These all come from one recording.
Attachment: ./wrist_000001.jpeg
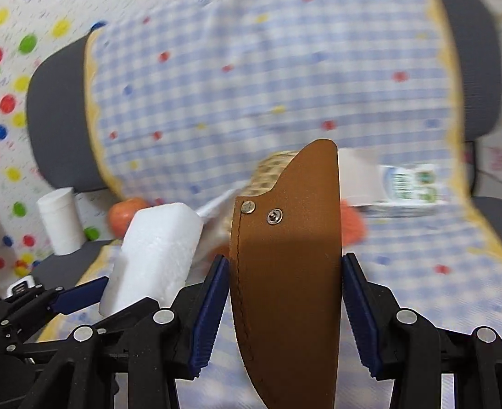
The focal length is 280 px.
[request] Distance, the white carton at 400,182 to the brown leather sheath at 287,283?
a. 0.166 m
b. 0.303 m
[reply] b.
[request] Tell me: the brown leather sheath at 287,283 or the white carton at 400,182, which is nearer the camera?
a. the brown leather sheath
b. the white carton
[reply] a.
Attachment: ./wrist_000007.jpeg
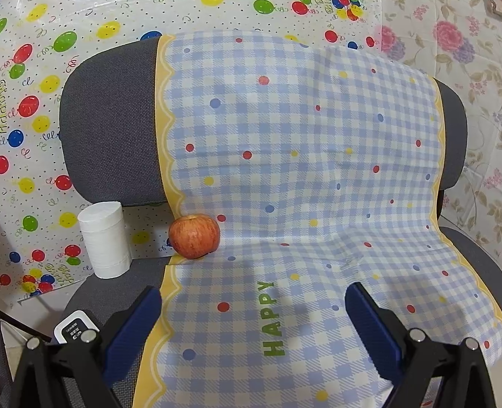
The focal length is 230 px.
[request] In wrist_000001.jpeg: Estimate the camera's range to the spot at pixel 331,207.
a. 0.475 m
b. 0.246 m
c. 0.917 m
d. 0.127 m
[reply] d.
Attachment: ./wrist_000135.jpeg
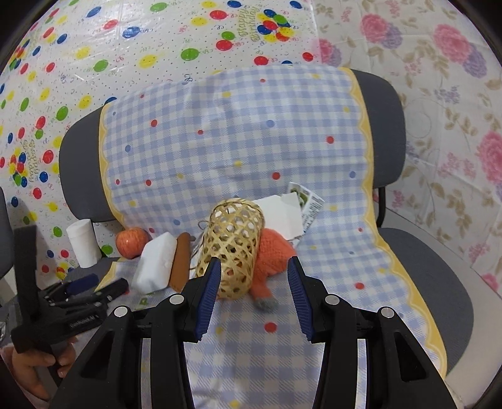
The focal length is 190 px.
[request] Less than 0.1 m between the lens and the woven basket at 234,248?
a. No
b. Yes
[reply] a.
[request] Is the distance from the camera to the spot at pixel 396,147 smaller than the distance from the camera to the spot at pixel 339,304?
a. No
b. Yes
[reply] a.
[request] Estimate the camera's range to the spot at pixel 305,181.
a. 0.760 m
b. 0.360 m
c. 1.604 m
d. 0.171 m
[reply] b.
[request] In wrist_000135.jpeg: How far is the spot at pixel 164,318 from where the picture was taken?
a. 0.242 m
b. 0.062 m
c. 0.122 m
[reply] b.
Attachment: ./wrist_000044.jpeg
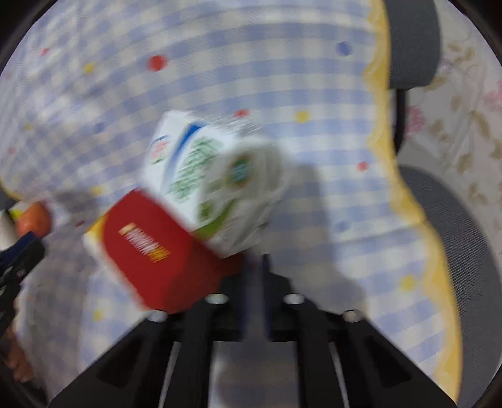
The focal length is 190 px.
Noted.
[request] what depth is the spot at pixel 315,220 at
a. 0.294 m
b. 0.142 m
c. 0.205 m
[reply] b.
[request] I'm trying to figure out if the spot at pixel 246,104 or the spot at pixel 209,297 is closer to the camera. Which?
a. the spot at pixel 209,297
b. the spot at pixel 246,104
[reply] a.
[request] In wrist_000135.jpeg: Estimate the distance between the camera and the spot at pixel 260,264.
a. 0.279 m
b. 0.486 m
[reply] a.
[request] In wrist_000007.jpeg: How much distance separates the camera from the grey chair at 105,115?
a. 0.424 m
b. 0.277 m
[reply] b.
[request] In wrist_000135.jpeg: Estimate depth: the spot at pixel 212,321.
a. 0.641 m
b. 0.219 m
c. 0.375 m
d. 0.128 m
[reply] b.
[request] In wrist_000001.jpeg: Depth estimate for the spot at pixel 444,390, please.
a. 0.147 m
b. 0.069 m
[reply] a.
